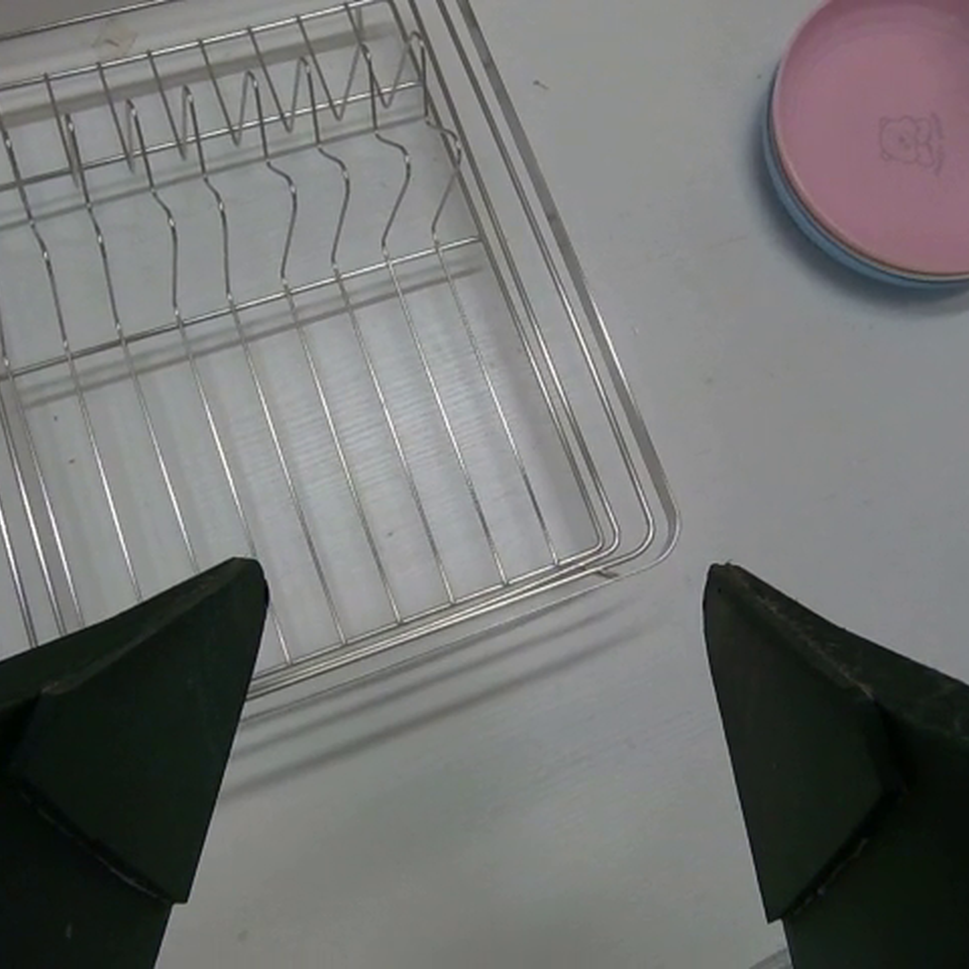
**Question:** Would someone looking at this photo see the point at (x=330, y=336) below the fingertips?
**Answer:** No.

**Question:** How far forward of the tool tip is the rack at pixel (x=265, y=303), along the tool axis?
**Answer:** 27.4 cm.

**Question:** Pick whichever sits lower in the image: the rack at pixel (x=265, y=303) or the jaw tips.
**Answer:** The jaw tips.

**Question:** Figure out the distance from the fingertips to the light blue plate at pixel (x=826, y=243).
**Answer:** 43.2 cm.

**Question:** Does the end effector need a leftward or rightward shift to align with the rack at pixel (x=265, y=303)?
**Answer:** Left.

